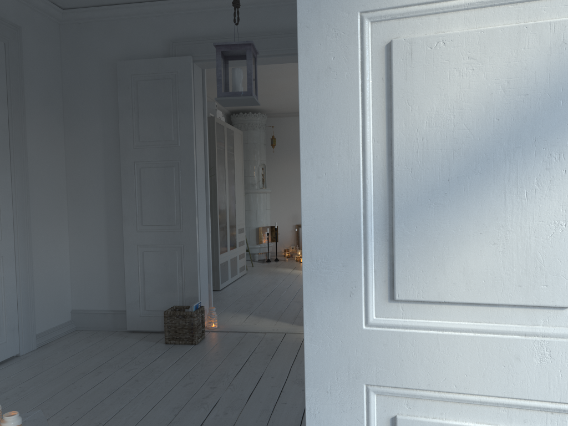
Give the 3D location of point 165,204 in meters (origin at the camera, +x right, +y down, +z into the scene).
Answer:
(-1.01, -0.15, 4.19)

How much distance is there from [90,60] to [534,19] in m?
4.22

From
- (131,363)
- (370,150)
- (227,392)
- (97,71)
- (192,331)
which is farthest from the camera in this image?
(97,71)

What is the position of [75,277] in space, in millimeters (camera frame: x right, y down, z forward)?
(-1890, 503, 4452)

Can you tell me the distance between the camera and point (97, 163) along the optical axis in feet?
14.3

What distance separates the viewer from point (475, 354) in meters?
0.90

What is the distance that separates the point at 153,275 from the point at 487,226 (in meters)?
3.71

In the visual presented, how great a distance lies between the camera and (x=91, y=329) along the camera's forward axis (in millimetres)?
4422

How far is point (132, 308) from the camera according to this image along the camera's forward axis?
14.1 feet

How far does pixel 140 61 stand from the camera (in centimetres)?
417

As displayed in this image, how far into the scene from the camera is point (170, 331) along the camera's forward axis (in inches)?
155

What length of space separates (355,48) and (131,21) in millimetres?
3877

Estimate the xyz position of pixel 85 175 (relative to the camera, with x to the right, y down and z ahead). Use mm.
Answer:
(-1774, -415, 4387)

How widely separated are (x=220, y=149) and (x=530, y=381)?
5.33 metres

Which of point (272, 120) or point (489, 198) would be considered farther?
point (272, 120)

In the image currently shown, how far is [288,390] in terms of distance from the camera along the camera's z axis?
292 cm

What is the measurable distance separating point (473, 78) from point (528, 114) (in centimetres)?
11

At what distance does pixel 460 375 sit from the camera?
909 mm

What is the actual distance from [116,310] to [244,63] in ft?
8.76

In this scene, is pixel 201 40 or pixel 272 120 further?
pixel 272 120

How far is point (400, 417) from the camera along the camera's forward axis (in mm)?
948

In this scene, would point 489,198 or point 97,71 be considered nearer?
point 489,198

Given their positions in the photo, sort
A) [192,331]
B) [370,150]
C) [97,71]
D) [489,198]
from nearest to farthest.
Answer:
[489,198], [370,150], [192,331], [97,71]
